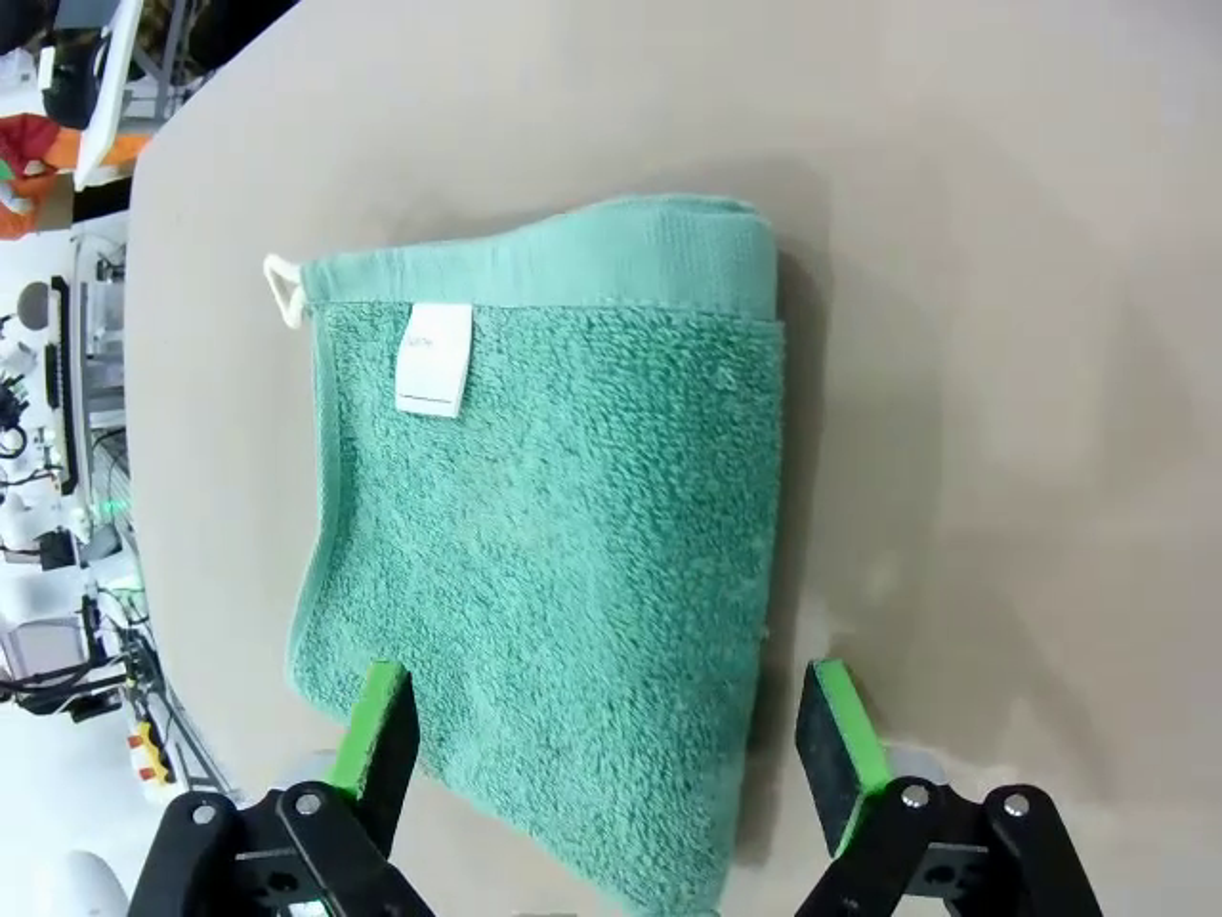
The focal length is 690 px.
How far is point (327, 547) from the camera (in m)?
0.22
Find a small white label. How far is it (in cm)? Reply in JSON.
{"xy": [434, 348], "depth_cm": 18.5}
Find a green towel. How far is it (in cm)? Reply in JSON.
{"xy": [554, 549], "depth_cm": 14.8}
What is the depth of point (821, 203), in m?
0.13
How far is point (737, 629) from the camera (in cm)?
13.9
